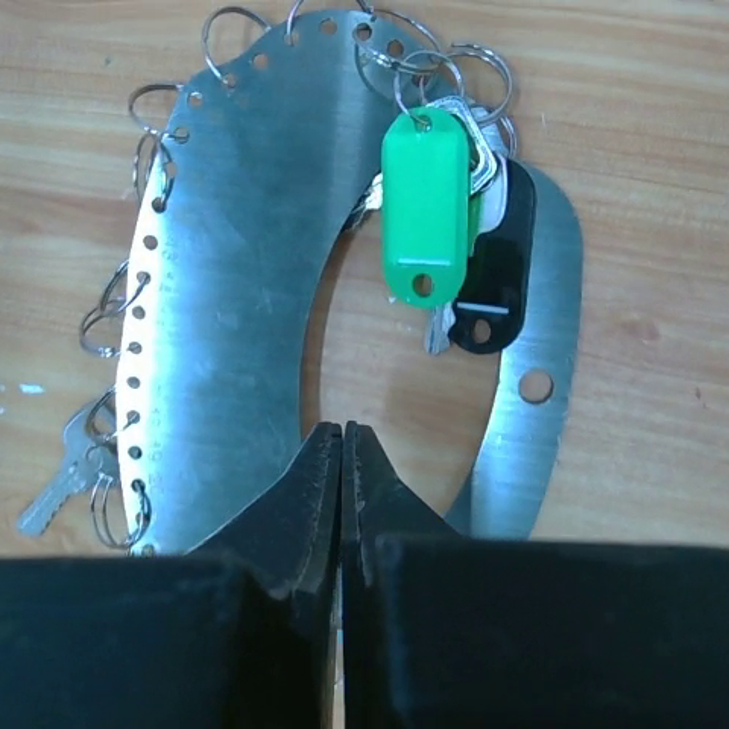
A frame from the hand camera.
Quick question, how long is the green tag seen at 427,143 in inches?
1.9 inches

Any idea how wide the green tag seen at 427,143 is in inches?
0.8 inches

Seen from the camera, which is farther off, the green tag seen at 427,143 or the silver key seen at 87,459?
the silver key

